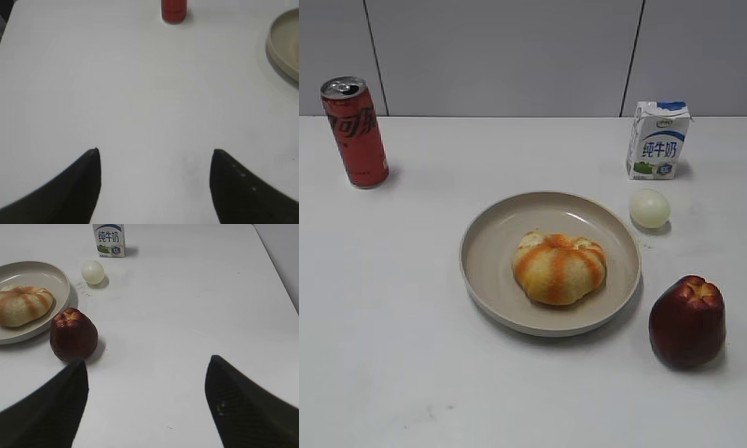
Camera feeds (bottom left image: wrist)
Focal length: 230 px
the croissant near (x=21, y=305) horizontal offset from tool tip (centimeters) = left by 22.6
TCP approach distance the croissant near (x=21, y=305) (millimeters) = 307
